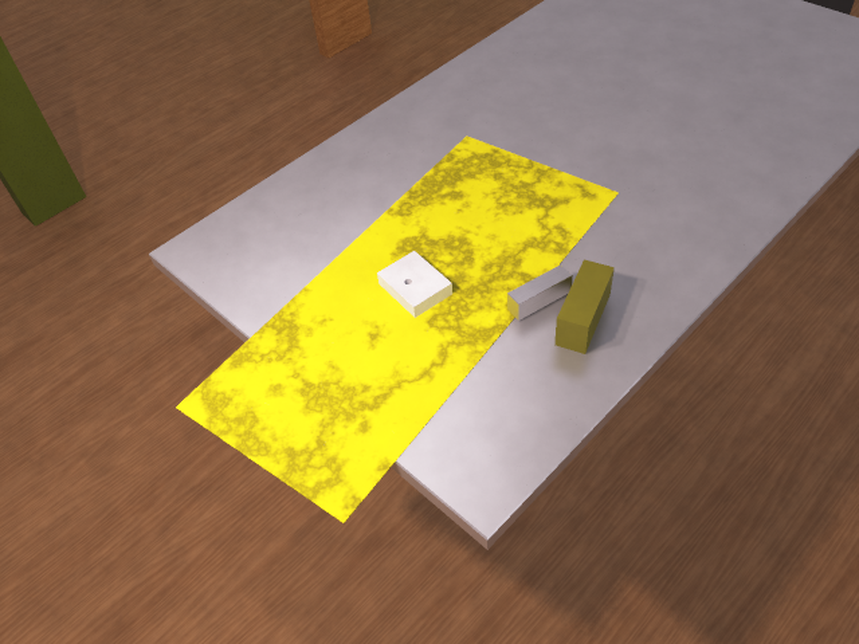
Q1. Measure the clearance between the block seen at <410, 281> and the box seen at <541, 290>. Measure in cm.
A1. 8

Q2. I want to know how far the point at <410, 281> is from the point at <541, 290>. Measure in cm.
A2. 18

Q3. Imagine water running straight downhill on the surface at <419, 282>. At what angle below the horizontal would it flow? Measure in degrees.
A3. 1

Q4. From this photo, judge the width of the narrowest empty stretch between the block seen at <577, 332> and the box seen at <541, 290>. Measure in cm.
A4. 1

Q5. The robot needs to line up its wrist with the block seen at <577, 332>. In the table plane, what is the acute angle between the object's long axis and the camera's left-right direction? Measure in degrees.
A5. 65

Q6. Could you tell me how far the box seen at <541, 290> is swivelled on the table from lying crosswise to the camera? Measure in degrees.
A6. 32

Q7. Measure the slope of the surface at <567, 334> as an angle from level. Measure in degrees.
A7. 90

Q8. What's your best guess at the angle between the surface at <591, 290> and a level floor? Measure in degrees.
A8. 0

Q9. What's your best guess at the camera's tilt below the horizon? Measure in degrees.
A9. 50

